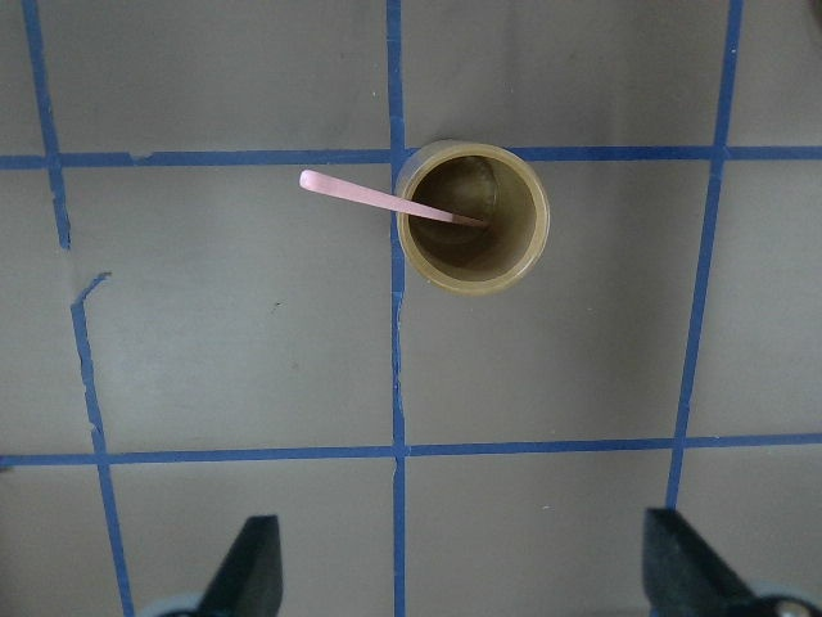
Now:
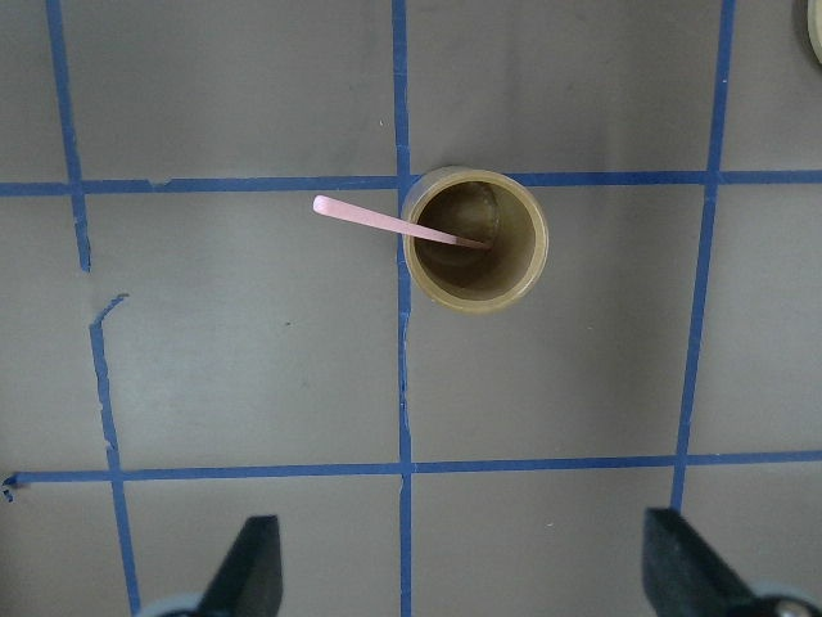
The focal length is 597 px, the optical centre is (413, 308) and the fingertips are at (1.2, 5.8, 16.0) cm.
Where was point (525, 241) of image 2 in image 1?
[525, 218]
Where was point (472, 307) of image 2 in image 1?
[469, 288]
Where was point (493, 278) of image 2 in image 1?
[491, 257]
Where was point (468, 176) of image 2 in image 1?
[465, 150]
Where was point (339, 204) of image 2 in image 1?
[328, 179]
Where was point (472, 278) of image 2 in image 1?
[468, 257]
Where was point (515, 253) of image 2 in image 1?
[514, 232]
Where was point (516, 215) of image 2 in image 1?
[516, 191]
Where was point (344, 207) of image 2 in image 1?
[334, 183]
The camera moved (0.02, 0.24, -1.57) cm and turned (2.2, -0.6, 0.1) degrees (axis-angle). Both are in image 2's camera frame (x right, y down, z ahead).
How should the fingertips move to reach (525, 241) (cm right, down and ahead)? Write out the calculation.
In image 1: (525, 218)
Lens distortion: small
With the camera's turn undone = (525, 218) rotated by (-2.2, 0.6, -0.1) degrees = (531, 241)
Disparity in x = 531 - 525 = 6 px, too small to triangulate
Depth by eye ≈ 36.3 cm
Right of the camera = (x - centre x) · depth / focal length = (525 - 413) · 36.3 / 597 = 6.8 cm
Down from the camera = (y - centre y) · depth / focal length = (241 - 308) · 36.3 / 597 = -4.1 cm
From the fingertips = (right, down, depth) - fingertips = (6.8, -4.1, 36.3) - (1.2, 5.8, 16.0) = (5.6, -9.9, 20.3) cm
Between the fingers? no
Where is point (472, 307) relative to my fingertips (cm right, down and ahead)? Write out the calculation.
In image 1: (469, 288)
Lens distortion: small
With the camera's turn undone = (469, 288) rotated by (-2.2, 0.6, -0.1) degrees = (475, 311)
Disparity in y = 311 - 307 = 4 px, too small to triangulate
Depth by eye ≈ 34.2 cm
Right of the camera = (x - centre x) · depth / focal length = (472 - 413) · 34.2 / 597 = 3.4 cm
Down from the camera = (y - centre y) · depth / focal length = (307 - 308) · 34.2 / 597 = -0.1 cm
From the fingertips = (right, down, depth) - fingertips = (3.4, -0.1, 34.2) - (1.2, 5.8, 16.0) = (2.2, -5.9, 18.2) cm
Between the fingers? no
